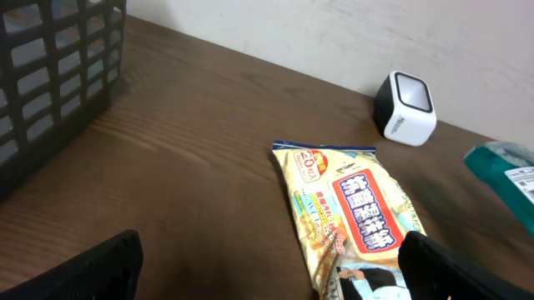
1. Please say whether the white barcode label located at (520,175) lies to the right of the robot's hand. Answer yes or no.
Yes
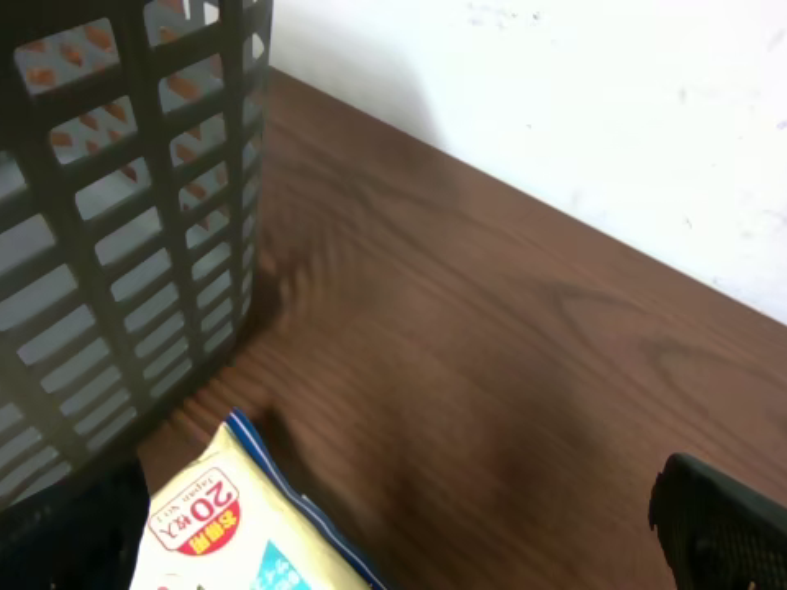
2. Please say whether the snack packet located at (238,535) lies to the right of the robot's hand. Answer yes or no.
No
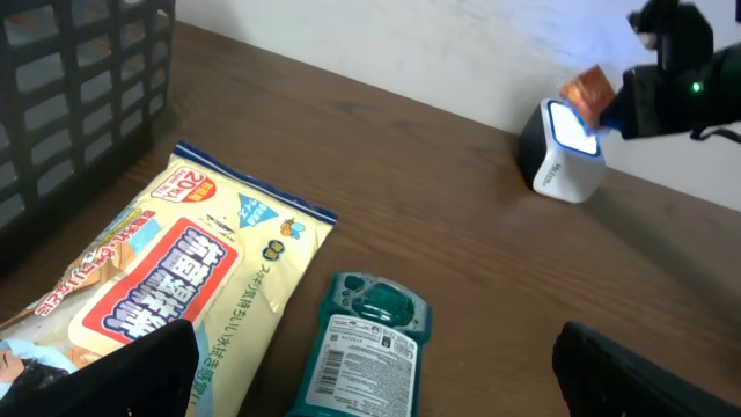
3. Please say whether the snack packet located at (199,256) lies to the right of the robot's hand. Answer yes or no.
No
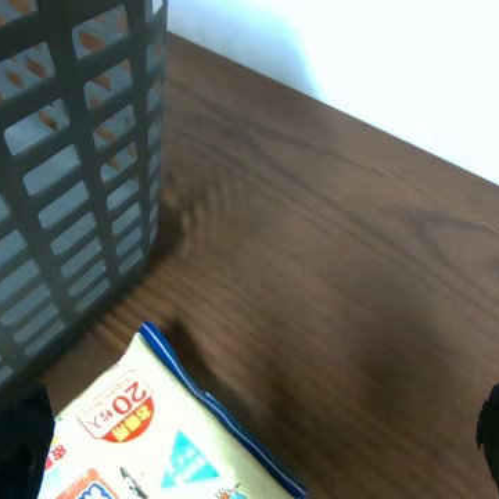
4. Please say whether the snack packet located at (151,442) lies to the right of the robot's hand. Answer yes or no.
No
